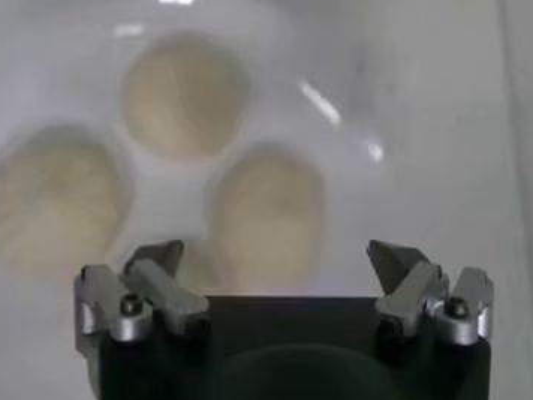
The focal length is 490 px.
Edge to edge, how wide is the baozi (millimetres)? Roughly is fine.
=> 81
